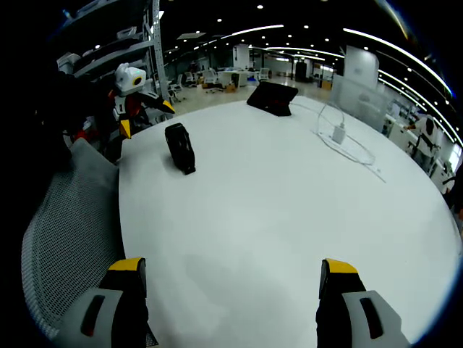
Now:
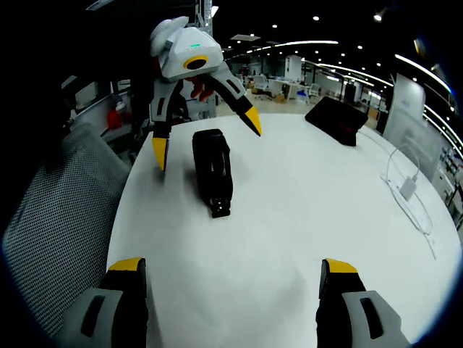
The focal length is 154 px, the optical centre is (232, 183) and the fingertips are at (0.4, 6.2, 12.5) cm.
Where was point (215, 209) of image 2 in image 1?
[188, 170]
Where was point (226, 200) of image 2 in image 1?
[193, 163]
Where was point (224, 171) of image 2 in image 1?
[187, 146]
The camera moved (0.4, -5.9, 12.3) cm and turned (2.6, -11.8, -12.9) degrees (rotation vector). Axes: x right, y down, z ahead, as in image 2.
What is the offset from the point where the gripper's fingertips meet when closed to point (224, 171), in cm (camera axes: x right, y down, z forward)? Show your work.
Match in image 1: (187, 146)
Lens distortion: too large to triangulate
Depth by eye ≈ 18.8 cm
Right of the camera = (x - centre x) × depth / focal length = (224 - 232) × 18.8 / 154 = -1.0 cm
Down from the camera = (y - centre y) × depth / focal length = (171 - 183) × 18.8 / 154 = -1.5 cm
Offset = (right, down, depth) - fingertips = (-1.0, -1.5, 18.8) - (0.4, 6.2, 12.5) = (-1.4, -7.7, 6.3) cm
Between the fingers? no
